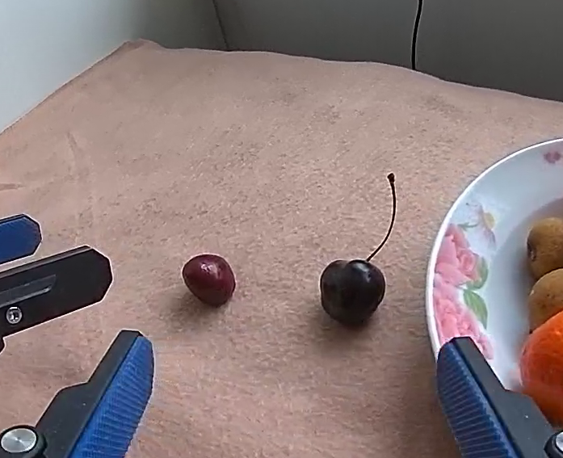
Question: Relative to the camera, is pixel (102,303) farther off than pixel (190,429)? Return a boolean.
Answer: True

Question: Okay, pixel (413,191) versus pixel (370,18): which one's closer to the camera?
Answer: Pixel (413,191).

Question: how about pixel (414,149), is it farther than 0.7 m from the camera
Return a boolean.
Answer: False

